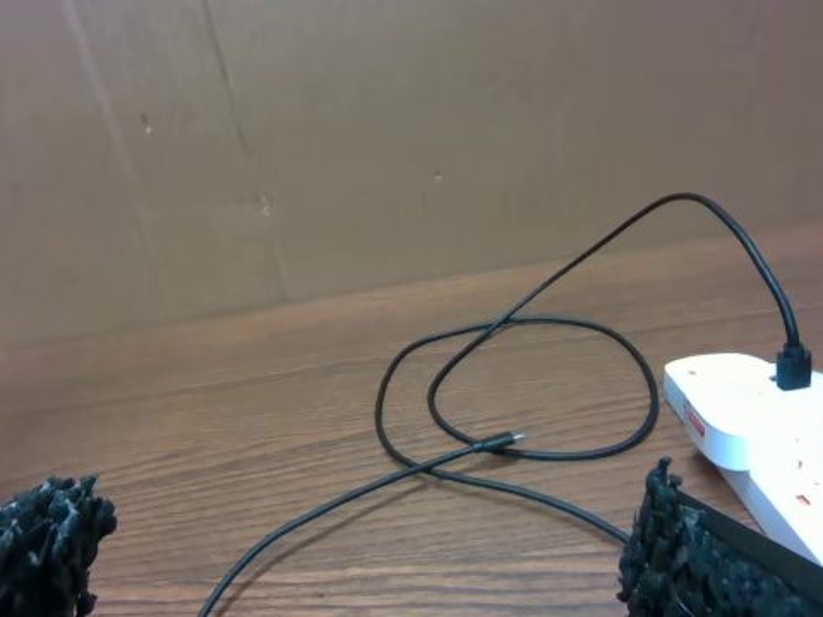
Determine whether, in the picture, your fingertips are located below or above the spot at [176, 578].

Above

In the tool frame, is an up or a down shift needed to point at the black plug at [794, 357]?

Down

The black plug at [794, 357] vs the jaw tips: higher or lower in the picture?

Higher

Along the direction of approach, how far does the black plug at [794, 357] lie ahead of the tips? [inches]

6.6 inches

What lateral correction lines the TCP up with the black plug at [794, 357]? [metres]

Right by 0.209 metres

